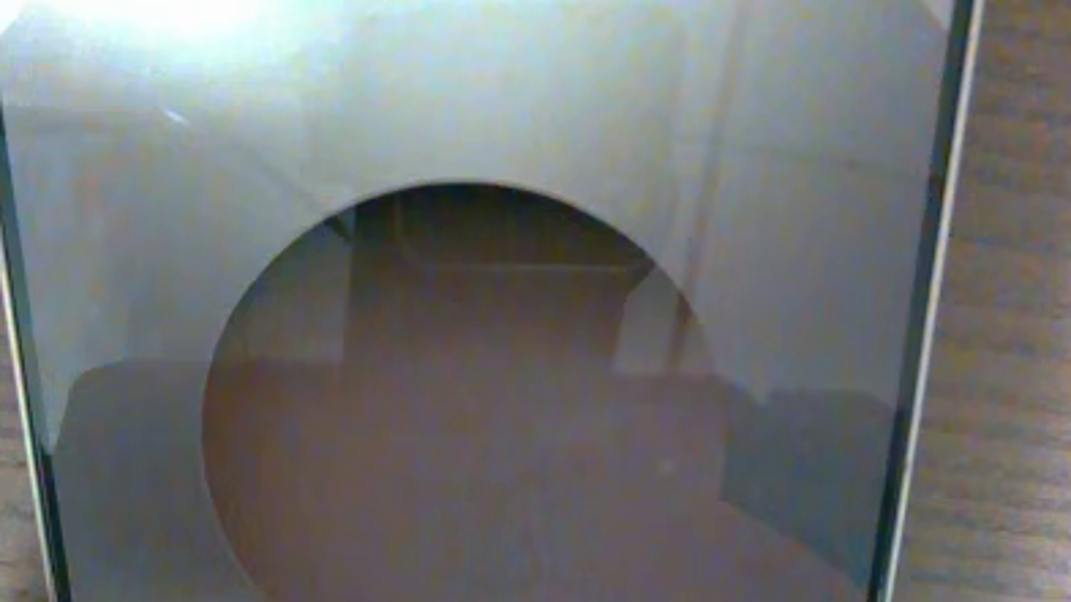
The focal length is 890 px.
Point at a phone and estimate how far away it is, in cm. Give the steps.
Location: (470, 202)
Edges: (25, 420), (914, 420)
Apparent span = 914 − 25 = 889 px
Actual span ≈ 8.7 cm
Distance = focal length × actual span / apparent span = 890 × 8.7 / 889 = 8.7 cm
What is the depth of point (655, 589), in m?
0.091
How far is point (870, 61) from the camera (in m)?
0.076
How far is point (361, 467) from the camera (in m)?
0.087
